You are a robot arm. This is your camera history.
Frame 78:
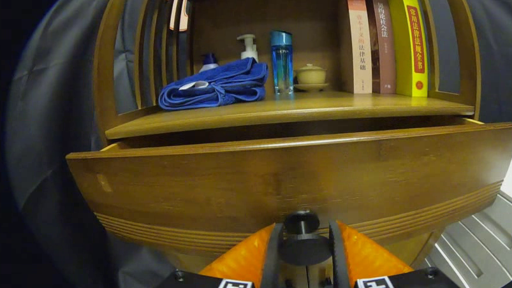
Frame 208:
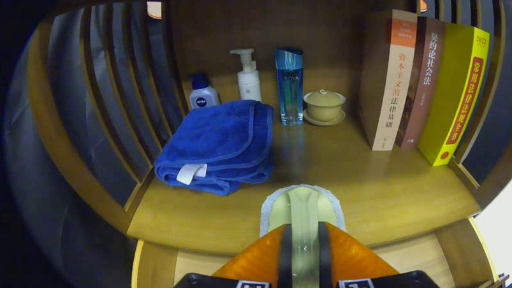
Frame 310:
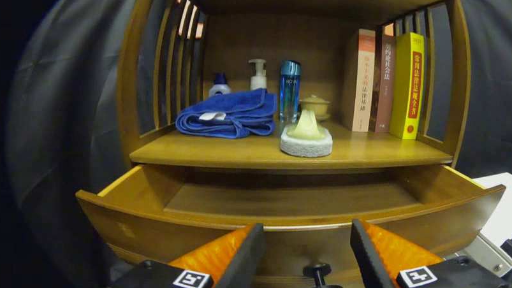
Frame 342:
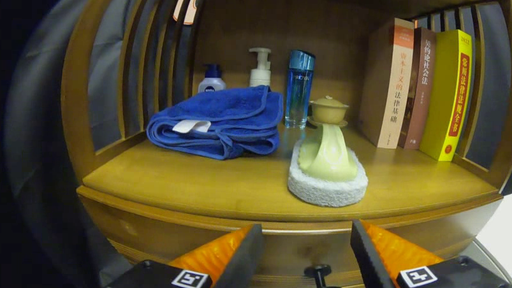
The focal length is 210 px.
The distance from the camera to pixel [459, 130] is 0.23 m.
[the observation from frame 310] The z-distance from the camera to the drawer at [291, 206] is 0.36 m.
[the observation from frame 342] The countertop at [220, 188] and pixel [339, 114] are 0.30 m apart.
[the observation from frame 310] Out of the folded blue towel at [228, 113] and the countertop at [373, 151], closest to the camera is the countertop.
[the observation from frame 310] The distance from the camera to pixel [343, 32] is 0.51 m.
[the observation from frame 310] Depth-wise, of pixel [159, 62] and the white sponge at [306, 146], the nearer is the white sponge at [306, 146].
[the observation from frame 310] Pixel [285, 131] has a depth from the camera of 0.32 m.
